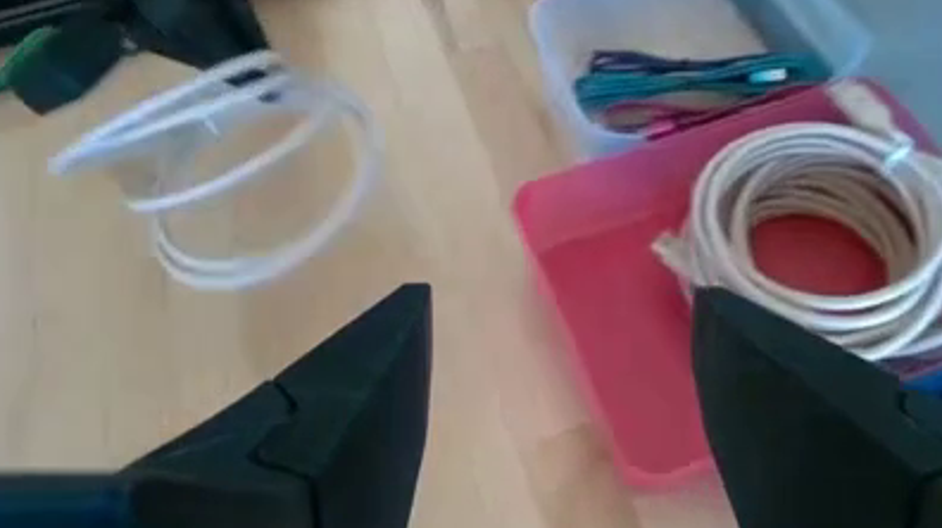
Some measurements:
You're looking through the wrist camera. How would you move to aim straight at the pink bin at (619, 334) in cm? right 6.6, down 19.7
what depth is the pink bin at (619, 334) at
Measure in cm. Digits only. 47.5
